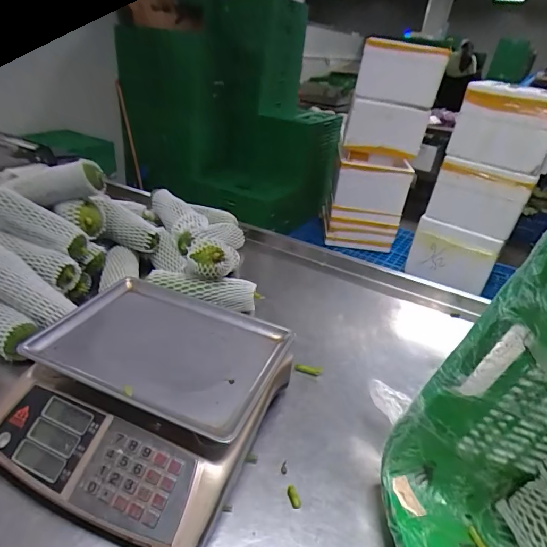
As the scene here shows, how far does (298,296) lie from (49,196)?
1.925 ft

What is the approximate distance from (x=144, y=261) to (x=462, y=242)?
5.441ft

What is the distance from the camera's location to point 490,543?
1.563ft

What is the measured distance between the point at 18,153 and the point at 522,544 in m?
1.401

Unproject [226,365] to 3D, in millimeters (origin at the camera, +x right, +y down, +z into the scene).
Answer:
(-69, 135, 574)

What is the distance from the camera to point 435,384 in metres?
0.485

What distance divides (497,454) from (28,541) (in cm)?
57.3

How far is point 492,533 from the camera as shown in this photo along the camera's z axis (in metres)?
0.488

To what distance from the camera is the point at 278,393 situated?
0.671 m

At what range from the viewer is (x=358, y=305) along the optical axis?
3.030ft

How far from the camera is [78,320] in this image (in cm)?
61.9

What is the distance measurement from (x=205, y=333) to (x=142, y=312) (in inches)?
4.69

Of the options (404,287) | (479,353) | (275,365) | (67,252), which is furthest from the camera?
(404,287)

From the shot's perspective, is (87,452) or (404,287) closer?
(87,452)

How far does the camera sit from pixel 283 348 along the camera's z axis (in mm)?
632

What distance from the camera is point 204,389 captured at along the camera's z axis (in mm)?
533

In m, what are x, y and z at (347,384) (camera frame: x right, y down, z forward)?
(0.135, 0.204, 0.731)

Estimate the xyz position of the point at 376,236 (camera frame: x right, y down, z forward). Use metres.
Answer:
(0.627, -0.222, 2.484)

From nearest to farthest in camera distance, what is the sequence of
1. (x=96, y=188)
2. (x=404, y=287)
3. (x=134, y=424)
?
(x=134, y=424)
(x=96, y=188)
(x=404, y=287)

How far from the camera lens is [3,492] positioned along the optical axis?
47.9 centimetres

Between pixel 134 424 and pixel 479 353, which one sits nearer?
pixel 479 353

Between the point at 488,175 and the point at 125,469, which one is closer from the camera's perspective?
the point at 125,469

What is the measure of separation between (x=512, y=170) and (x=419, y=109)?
54.3cm
